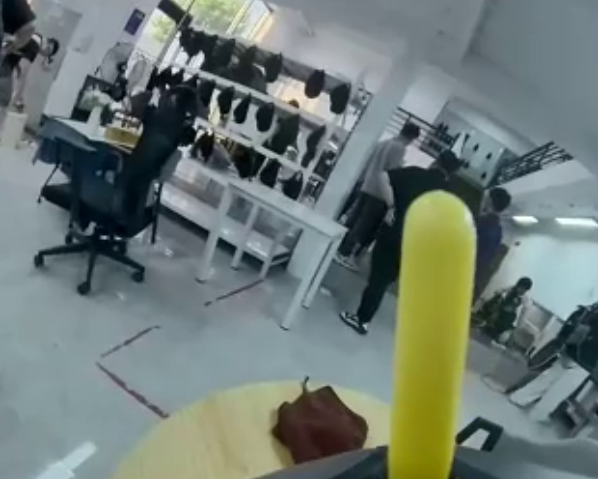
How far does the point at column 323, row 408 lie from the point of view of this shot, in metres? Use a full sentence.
The estimated depth of the point at column 323, row 408 from the camera is 0.395 metres.
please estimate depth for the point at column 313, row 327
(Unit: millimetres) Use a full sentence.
The camera is separated from the point at column 313, row 327 by 2256 millimetres.
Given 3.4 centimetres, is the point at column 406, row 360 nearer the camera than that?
Nope
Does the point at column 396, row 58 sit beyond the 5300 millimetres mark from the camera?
Nope
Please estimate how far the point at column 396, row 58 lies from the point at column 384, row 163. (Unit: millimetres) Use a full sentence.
A straight line from the point at column 396, row 58 to the point at column 384, row 163 would be 1099 millimetres long.
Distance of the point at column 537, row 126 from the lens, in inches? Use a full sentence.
From the lens, the point at column 537, row 126 is about 90.5 inches away.
